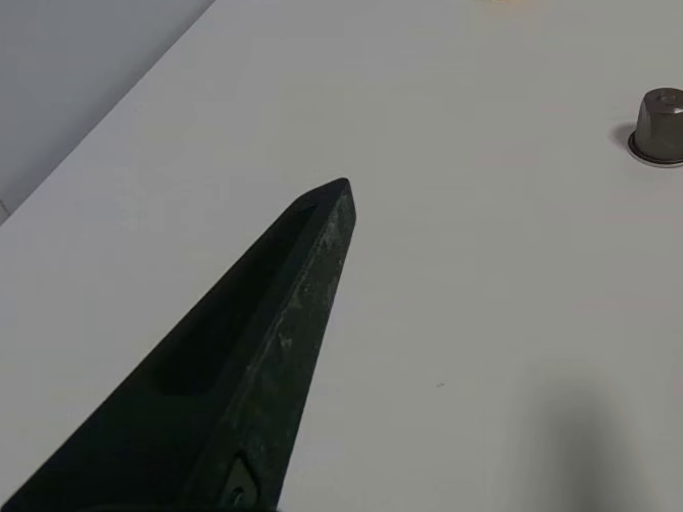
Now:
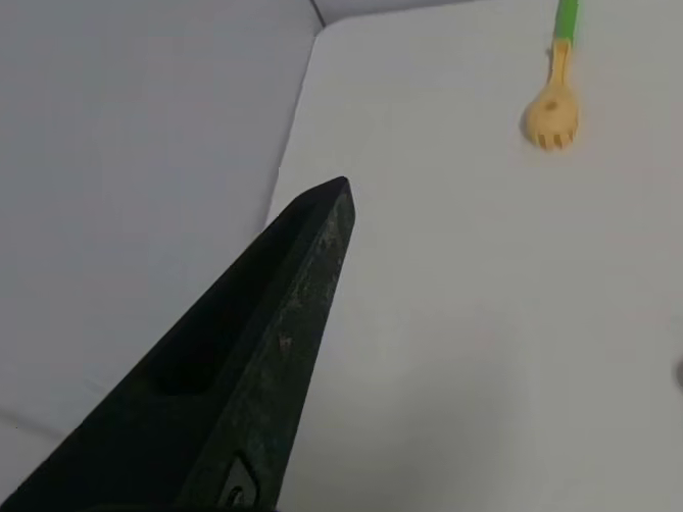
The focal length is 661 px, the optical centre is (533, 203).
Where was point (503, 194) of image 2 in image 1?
[447, 27]
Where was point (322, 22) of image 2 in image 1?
out of view
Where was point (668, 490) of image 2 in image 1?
[597, 228]
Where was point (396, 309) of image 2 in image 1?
[310, 95]
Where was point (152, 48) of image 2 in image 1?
out of view
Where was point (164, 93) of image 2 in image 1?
out of view
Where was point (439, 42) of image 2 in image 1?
out of view
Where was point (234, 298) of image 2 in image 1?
on the gripper
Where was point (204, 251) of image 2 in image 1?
[108, 6]
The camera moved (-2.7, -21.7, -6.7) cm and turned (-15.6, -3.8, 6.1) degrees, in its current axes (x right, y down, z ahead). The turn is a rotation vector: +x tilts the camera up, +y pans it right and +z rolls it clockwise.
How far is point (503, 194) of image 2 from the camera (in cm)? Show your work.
Same point in image 1: (447, 27)
Lens distortion: small
Corrected for the turn = (447, 27) rotated by (15.6, 3.8, -6.1) degrees = (453, -174)
Shift in y = -174 - 194 = -368 px
Pixels from centre = -174 - 203 = -377 px
Depth = (focal length * move down - pixels from centre * move ahead) / shift = (661 * (-21.7) - (-377) * (-6.7)) / (-368) = (-14343.7 - 2525.9) / (-368) = -16869.6 / (-368) = 45.8 cm
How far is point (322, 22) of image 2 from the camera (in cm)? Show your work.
Same point in image 1: out of view, so can't triangulate
Depth by eye ~ 59.9 cm
